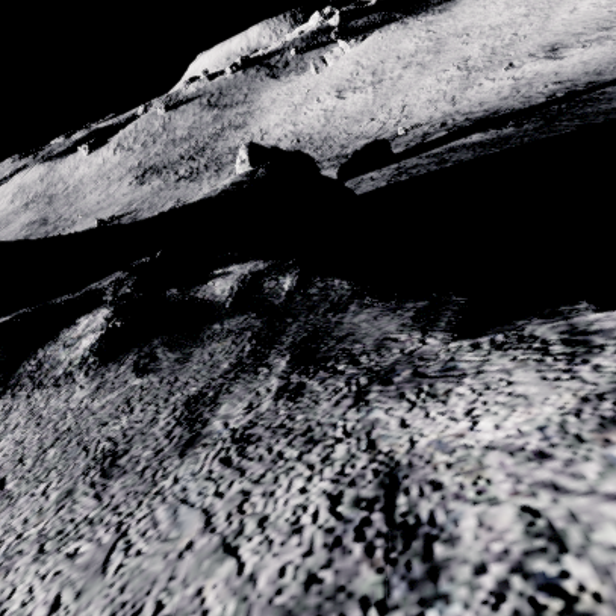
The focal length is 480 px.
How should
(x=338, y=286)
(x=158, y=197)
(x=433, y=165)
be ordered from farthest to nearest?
(x=158, y=197) > (x=433, y=165) > (x=338, y=286)

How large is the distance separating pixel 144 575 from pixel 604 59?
3222 centimetres

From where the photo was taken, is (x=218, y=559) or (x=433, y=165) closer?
(x=218, y=559)

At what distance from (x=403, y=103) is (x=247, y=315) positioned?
4832 cm

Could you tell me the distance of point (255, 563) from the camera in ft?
3.92

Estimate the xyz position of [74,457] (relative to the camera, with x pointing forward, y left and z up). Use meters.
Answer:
(2.09, 1.04, -0.66)

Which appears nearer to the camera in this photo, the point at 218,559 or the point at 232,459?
the point at 218,559

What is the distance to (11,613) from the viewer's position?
4.40ft

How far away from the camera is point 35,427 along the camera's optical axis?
8.30 ft

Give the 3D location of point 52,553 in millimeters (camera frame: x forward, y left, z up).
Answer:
(1533, 837, -798)

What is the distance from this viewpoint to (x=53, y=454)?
218 centimetres

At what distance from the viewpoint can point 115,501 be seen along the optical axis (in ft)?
5.55

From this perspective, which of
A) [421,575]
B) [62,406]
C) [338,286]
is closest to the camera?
[421,575]

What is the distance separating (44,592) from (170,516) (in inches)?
15.8

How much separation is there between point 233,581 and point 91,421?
4.99ft

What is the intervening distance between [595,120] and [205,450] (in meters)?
14.5

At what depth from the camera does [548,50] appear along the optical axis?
3688 centimetres

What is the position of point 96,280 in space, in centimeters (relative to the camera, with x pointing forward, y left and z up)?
(534, 242, 31)

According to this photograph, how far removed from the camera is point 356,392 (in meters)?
1.84

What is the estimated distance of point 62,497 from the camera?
5.99 ft

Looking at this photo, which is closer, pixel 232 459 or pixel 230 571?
pixel 230 571

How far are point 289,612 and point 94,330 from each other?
297cm

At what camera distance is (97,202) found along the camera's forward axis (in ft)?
239
